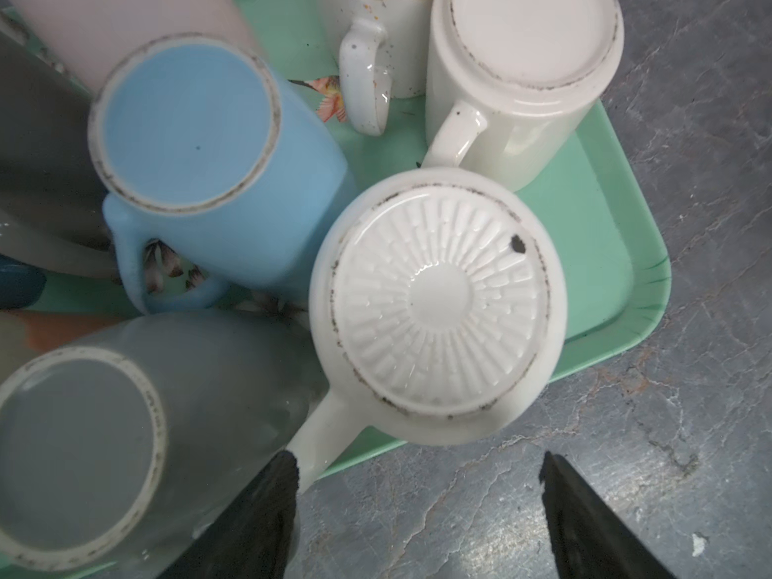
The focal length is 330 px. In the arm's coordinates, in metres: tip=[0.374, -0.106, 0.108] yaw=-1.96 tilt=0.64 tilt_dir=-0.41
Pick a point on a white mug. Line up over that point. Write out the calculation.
White mug: at (438, 306)
Going straight down, the gripper lands at: (420, 458)
Offset right in the picture ≈ 0.007 m
Offset up in the picture ≈ 0.044 m
Picture right, in the arm's axes = (cos(yaw), sin(yaw)) = (cos(-1.96), sin(-1.96)) = (-0.379, -0.925)
Picture up, in the arm's axes = (-sin(yaw), cos(yaw)) = (0.925, -0.379)
Move = offset right × picture right + offset up × picture up = 0.007 × (-0.379, -0.925) + 0.044 × (0.925, -0.379) = (0.038, -0.023) m
Target = tip + move = (0.374, -0.106) + (0.038, -0.023) = (0.412, -0.129) m
Length of the move = √(0.038² + (-0.023)²) = 0.044 m
Lined up to begin with (within 0.02 m)? 0.044 ≥ 0.02, so no
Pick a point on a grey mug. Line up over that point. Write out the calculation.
Grey mug: at (65, 457)
Going straight down, the gripper lands at: (420, 458)
Offset right in the picture ≈ -0.092 m
Offset up in the picture ≈ 0.006 m
Picture right, in the arm's axes = (cos(yaw), sin(yaw)) = (cos(-1.96), sin(-1.96)) = (-0.379, -0.925)
Picture up, in the arm's axes = (-sin(yaw), cos(yaw)) = (0.925, -0.379)
Move = offset right × picture right + offset up × picture up = -0.092 × (-0.379, -0.925) + 0.006 × (0.925, -0.379) = (0.040, 0.083) m
Target = tip + move = (0.374, -0.106) + (0.040, 0.083) = (0.414, -0.023) m
Length of the move = √(0.040² + 0.083²) = 0.092 m
Lined up to begin with (within 0.02 m)? 0.092 ≥ 0.02, so no
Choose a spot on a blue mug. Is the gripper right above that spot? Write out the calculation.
Blue mug: at (183, 123)
Going straight down, the gripper lands at: (420, 458)
Offset right in the picture ≈ -0.071 m
Offset up in the picture ≈ 0.094 m
Picture right, in the arm's axes = (cos(yaw), sin(yaw)) = (cos(-1.96), sin(-1.96)) = (-0.379, -0.925)
Picture up, in the arm's axes = (-sin(yaw), cos(yaw)) = (0.925, -0.379)
Move = offset right × picture right + offset up × picture up = -0.071 × (-0.379, -0.925) + 0.094 × (0.925, -0.379) = (0.114, 0.030) m
Target = tip + move = (0.374, -0.106) + (0.114, 0.030) = (0.488, -0.076) m
Length of the move = √(0.114² + 0.030²) = 0.118 m
Lined up (within 0.02 m)? 0.118 ≥ 0.02, so no
